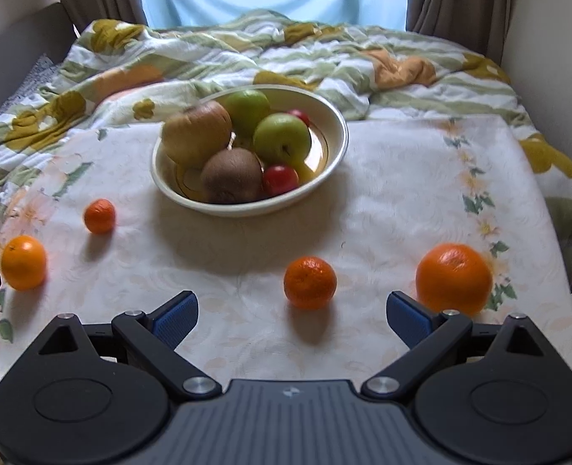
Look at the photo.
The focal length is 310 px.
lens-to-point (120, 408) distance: 4.6 centimetres.
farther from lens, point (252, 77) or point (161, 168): Point (252, 77).
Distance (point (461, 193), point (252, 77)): 60.2 centimetres.
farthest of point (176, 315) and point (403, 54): Point (403, 54).
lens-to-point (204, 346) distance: 20.9 centimetres.
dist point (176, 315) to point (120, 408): 6.0 centimetres.
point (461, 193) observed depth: 27.2 centimetres.
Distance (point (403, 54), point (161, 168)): 91.2 centimetres.
